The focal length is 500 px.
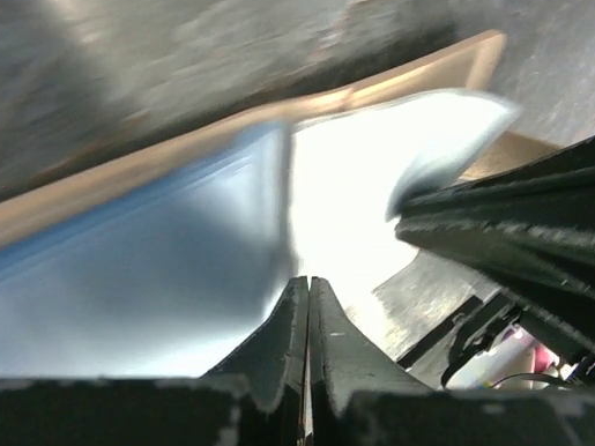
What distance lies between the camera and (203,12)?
0.276 ft

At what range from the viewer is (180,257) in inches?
4.50

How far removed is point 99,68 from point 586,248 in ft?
0.414

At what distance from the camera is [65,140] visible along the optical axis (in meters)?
0.082

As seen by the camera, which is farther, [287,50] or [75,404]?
[287,50]

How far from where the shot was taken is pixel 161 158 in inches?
3.72

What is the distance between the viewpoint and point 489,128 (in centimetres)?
14.8

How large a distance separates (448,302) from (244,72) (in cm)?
24.6

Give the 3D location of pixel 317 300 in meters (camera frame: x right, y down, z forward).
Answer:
(0.005, 0.019, 0.121)

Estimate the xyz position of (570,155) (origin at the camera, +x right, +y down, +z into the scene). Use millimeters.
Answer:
(73, -18, 131)

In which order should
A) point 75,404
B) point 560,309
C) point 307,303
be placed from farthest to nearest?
point 560,309 → point 307,303 → point 75,404

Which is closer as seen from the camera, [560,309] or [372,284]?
[560,309]

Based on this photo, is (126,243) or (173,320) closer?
(126,243)

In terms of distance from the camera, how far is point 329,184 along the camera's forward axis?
13.5cm

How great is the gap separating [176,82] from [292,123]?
0.097 ft

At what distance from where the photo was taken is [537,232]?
131 millimetres

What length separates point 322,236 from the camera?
150 millimetres

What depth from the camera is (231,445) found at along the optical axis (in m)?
0.032

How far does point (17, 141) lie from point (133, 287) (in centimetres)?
4.3

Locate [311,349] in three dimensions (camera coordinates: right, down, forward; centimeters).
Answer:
(0.3, 2.4, 9.3)

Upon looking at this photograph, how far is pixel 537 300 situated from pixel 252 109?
0.369ft

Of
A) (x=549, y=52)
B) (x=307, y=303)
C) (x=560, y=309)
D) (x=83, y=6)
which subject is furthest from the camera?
(x=549, y=52)

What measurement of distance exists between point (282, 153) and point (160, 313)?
0.049 m
